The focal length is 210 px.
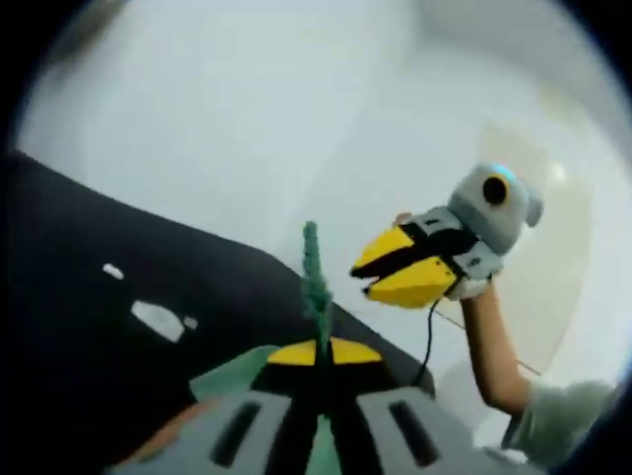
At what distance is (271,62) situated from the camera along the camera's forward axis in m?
0.411

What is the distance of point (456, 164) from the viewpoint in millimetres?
571

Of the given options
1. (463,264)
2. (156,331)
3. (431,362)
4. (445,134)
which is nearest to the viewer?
(463,264)

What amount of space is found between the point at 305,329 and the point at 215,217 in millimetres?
399

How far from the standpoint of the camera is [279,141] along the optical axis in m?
0.589

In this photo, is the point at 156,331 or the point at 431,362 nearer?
the point at 156,331

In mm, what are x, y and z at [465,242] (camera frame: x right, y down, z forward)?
(127, 4, 146)

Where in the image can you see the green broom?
(315, 282)

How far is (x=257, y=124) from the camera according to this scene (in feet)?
1.641

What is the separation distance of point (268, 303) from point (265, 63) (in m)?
0.581

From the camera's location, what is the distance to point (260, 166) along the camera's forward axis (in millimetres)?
587

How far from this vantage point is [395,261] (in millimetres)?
122

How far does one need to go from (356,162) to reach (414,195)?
25.3cm

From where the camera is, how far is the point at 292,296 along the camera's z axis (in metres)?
0.487

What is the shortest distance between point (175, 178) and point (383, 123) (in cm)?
76.2

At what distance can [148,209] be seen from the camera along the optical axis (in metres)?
0.380

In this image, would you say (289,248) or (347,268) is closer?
(347,268)

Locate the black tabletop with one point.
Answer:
(84, 247)

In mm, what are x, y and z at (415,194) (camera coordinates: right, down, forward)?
(323, -141, 621)
